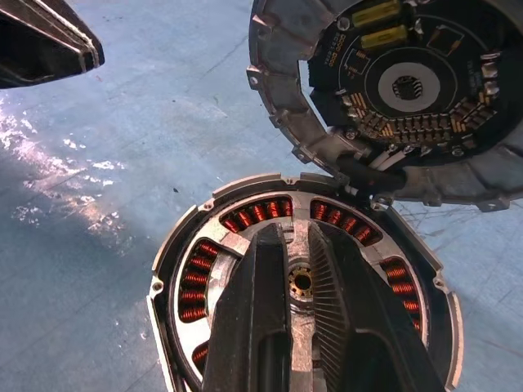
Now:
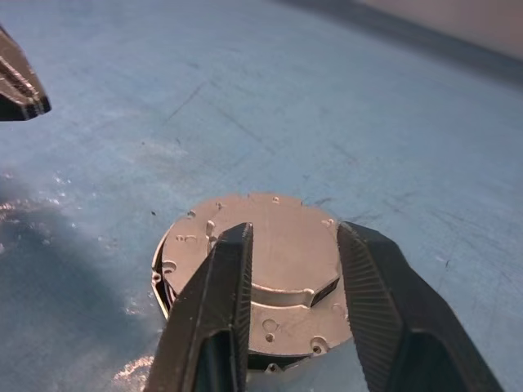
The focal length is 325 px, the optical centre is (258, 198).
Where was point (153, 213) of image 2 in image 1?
[175, 190]
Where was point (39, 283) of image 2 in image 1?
[30, 272]
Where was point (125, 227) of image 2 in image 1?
[139, 206]
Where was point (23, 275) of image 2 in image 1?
[13, 260]
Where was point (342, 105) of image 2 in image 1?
hidden
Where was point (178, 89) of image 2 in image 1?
[222, 37]
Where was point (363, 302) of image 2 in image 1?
on the gripper
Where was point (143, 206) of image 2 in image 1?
[164, 180]
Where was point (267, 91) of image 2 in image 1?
hidden
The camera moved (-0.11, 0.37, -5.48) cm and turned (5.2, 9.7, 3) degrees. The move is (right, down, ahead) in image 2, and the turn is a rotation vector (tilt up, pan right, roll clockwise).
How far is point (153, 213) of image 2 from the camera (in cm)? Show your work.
Match in image 1: (175, 190)
Lens distortion: small
With the camera's turn undone = (175, 190) rotated by (-5.2, -9.7, -3) degrees = (113, 226)
Parallax in x = 113 - 153 = -40 px
Pixels from centre = 113 - 258 = -145 px
Depth = (focal length * move right - pixels from centre * move ahead) / parallax = (325 * (-0.11) - (-145) * (-5.48)) / (-40) = (-35.75 - 794.6) / (-40) = -830.35 / (-40) = 20.8 cm
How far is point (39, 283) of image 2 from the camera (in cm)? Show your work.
Match in image 1: (30, 272)
Lens distortion: small
With the camera's turn undone = (30, 272) rotated by (-5.2, -9.7, -3) degrees = (-67, 334)
Parallax in x = -67 - 39 = -106 px
Pixels from centre = -67 - 258 = -325 px
Depth = (focal length * move right - pixels from centre * move ahead) / parallax = (325 * (-0.11) - (-325) * (-5.48)) / (-106) = (-35.75 - 1781) / (-106) = -1816.75 / (-106) = 17.1 cm
